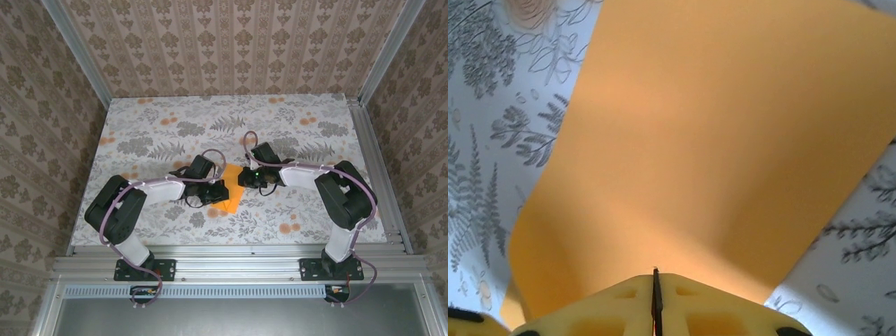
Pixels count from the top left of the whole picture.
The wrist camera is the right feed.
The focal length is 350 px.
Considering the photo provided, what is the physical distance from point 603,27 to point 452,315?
0.123 metres

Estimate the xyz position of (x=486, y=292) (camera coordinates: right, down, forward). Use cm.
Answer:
(-10.6, 7.1, 19.5)

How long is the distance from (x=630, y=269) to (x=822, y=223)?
7.1 cm

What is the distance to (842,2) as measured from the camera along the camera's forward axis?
82 mm

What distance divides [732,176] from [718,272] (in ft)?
0.100

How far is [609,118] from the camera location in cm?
12.6

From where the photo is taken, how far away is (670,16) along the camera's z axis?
0.350 ft

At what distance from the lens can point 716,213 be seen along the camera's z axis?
10.8 cm

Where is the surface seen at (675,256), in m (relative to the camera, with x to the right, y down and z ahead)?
(0.001, 0.030, 0.119)

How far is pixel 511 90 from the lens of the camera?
6.12 inches

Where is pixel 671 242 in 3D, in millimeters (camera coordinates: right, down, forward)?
(0, 25, 119)

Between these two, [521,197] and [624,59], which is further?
[521,197]

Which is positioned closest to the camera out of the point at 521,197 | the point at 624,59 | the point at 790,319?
the point at 790,319

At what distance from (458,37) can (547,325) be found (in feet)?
0.567

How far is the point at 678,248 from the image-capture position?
0.117 metres

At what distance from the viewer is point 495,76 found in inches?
6.34

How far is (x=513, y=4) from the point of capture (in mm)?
146

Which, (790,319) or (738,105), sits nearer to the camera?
(790,319)

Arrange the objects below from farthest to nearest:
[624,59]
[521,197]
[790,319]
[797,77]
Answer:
[521,197], [624,59], [797,77], [790,319]

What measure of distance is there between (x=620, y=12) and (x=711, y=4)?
34 millimetres

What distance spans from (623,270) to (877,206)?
8.8 centimetres

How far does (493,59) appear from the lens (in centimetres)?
16.0
